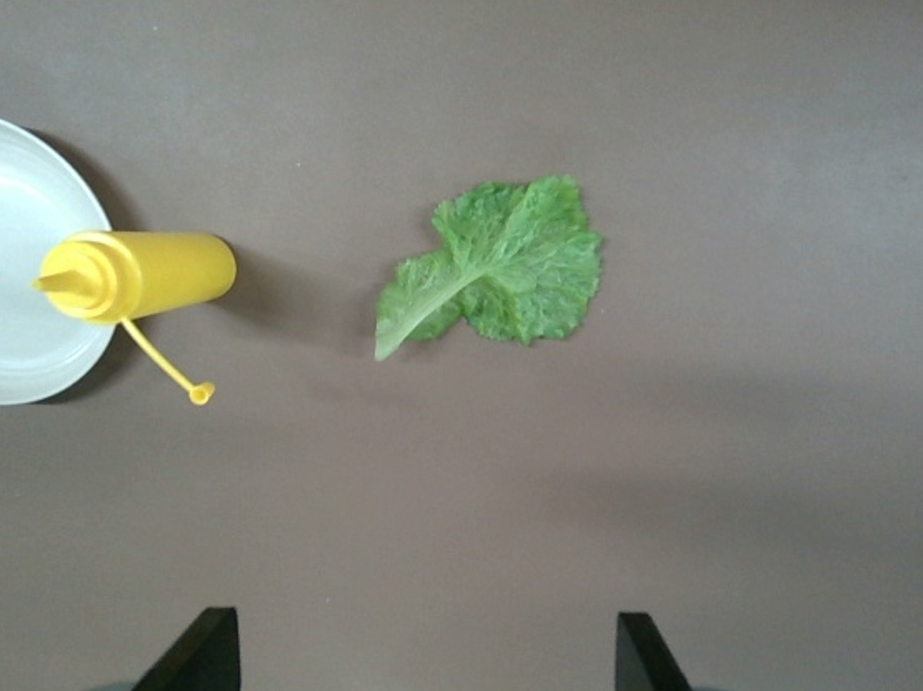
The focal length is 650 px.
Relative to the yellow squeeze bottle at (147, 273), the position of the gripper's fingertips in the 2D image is lower.
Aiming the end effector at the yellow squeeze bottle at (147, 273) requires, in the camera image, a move up.
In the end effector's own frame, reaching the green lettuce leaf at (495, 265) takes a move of 2.7 centimetres to the right, 11.3 centimetres up and 28.6 centimetres forward.
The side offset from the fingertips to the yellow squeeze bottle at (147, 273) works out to 15.9 centimetres to the left.
